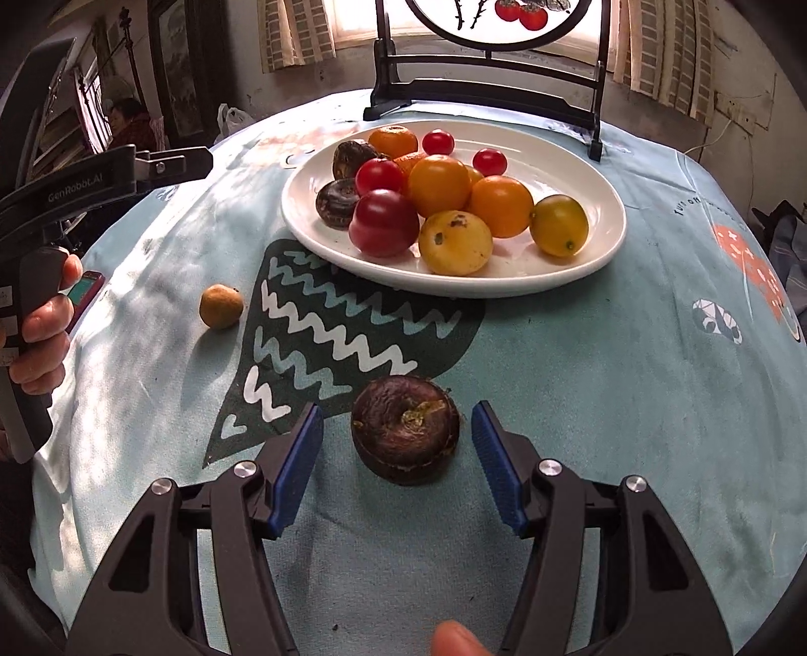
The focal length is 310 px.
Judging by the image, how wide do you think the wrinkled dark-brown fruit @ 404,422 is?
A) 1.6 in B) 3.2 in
A) 1.6 in
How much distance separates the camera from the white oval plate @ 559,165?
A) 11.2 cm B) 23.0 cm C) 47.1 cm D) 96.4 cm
B) 23.0 cm
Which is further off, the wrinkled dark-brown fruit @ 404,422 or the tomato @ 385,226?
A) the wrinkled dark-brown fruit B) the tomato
B) the tomato
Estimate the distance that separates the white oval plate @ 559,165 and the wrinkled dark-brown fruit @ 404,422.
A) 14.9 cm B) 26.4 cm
B) 26.4 cm
